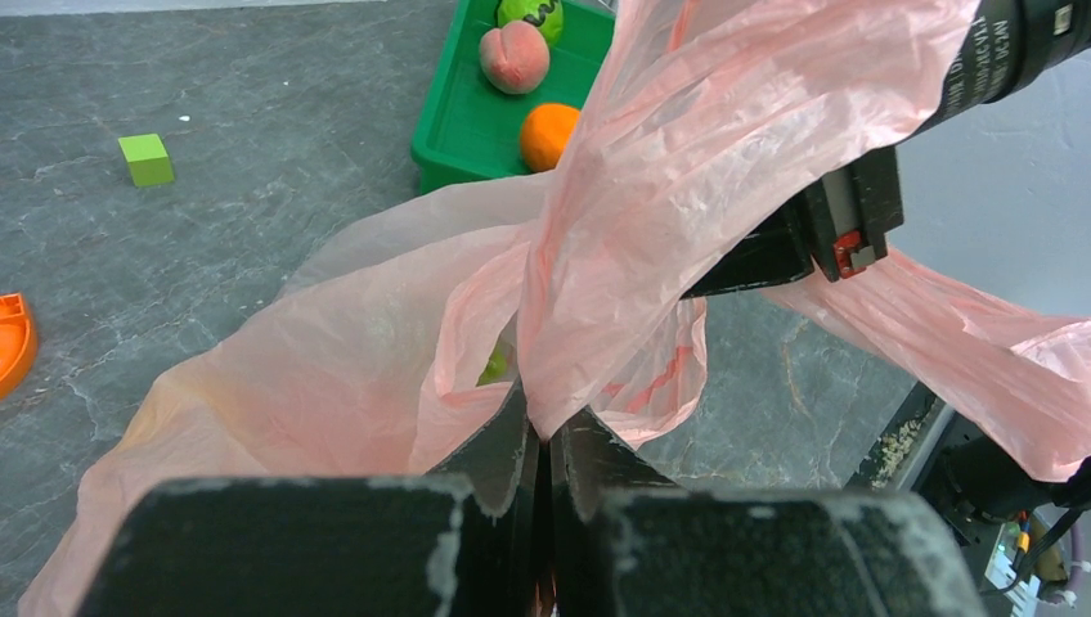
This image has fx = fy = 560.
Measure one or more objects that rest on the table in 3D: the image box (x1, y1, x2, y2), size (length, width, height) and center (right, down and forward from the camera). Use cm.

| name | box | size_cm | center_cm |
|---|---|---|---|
| green cube | [118, 134, 174, 186] | [2.5, 2.4, 2.4] | [-28.3, -10.4, 39.9] |

